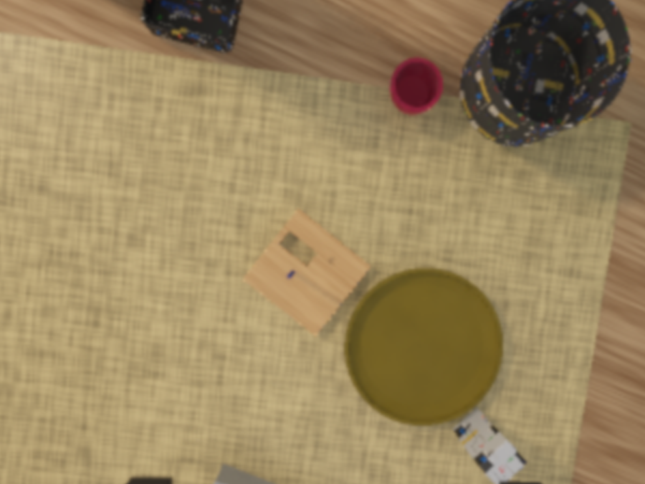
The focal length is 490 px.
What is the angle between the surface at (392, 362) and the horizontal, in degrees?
0
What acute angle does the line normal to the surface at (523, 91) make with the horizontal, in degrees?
90
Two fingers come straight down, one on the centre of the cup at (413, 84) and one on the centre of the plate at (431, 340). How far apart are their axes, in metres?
0.240
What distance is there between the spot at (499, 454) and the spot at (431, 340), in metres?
0.120
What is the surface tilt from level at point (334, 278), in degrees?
0
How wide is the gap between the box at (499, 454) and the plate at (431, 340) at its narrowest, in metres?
0.008
